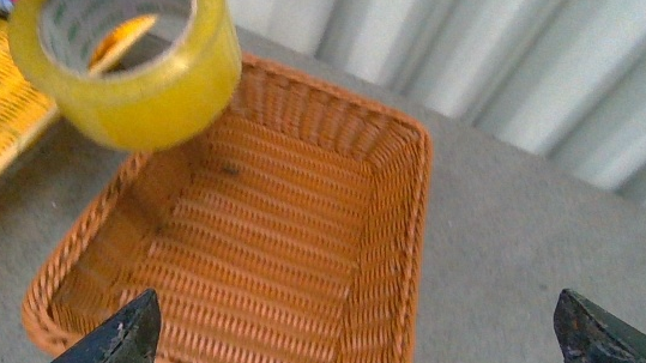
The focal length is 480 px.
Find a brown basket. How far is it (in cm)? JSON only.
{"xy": [273, 230], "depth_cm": 42.0}
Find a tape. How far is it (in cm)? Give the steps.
Position in the image: (156, 104)
Opposite edges: (29, 80), (227, 12)
Apparent size = sqrt((227 - 29)^2 + (80 - 12)^2) = 209 px
Actual size ≈ 9.8 cm
Depth = focal length * actual size / apparent size = 480 * 9.8 / 209 = 22.5 cm
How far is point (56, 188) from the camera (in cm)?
39.6
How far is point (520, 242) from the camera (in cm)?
53.2
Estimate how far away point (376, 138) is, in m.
0.508
